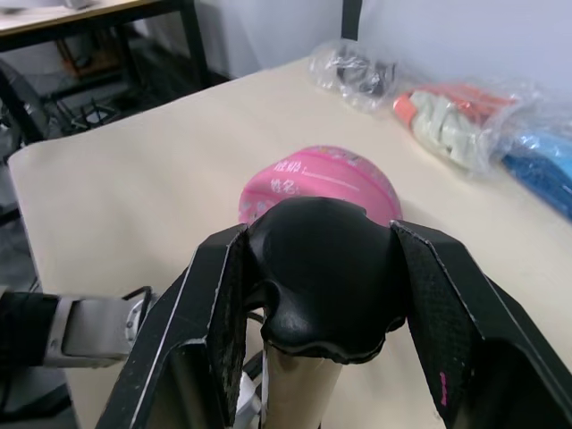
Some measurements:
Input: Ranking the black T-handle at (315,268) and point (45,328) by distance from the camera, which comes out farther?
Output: point (45,328)
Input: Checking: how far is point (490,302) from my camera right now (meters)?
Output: 0.060
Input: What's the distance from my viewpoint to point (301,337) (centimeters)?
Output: 7.3
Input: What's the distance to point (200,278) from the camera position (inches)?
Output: 2.7
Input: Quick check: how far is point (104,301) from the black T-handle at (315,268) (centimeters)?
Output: 26.8
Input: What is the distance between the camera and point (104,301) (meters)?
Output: 0.288
